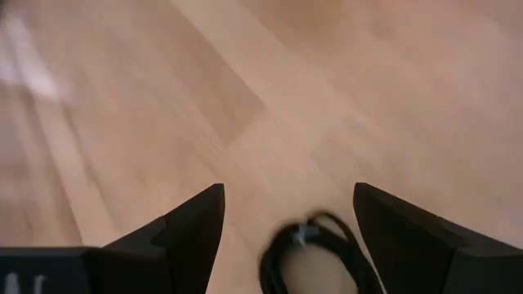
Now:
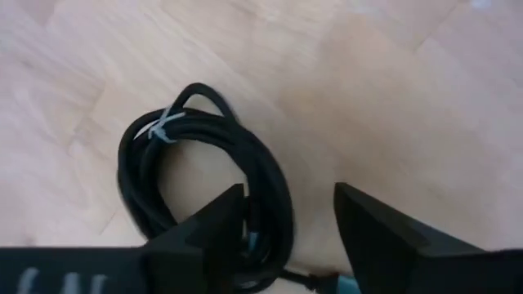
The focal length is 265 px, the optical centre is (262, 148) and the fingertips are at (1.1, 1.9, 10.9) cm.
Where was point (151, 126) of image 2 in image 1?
[297, 236]
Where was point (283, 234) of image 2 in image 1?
out of view
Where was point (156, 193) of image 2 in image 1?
[282, 278]
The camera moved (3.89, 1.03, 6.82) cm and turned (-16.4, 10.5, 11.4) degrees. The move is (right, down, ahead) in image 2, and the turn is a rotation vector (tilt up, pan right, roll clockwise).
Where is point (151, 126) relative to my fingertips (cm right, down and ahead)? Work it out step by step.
Same point in image 1: (297, 236)
Lens distortion: small
Without the rotation = (297, 236) rotated by (16.4, -10.5, -11.4) degrees = (256, 154)
Parallax in x = 256 − 151 = 105 px
Pixels from centre = 256 − 262 = -6 px
Depth = (focal length × move right − pixels from centre × move ahead) ÷ parallax = (265 × 3.89 − (-6) × 6.82) ÷ 105 = (1030.85 − (-40.92)) ÷ 105 = 1071.77 ÷ 105 = 10.2 cm
Right of the camera = (x − centre x) × depth ÷ focal length = (151 − 262) × 10.2 ÷ 265 = -4.3 cm
Down from the camera = (y − centre y) × depth ÷ focal length = (126 − 148) × 10.2 ÷ 265 = -0.8 cm
From the fingertips = (right, down, depth) − fingertips = (-4.3, -0.8, 10.2) − (1.1, 1.9, 10.9) = (-5.4, -2.7, -0.7) cm
Between the fingers? no
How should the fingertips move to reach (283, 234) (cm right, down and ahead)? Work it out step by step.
Same point in image 1: out of view, so can't triangulate
Estimated depth ≈ 10.1 cm
Right of the camera = (x − centre x) × depth ÷ focal length = (283 − 262) × 10.1 ÷ 265 = 0.8 cm
Down from the camera = (y − centre y) × depth ÷ focal length = (234 − 148) × 10.1 ÷ 265 = 3.3 cm
From the fingertips = (right, down, depth) − fingertips = (0.8, 3.3, 10.1) − (1.1, 1.9, 10.9) = (-0.3, 1.4, -0.8) cm
Between the fingers? maybe
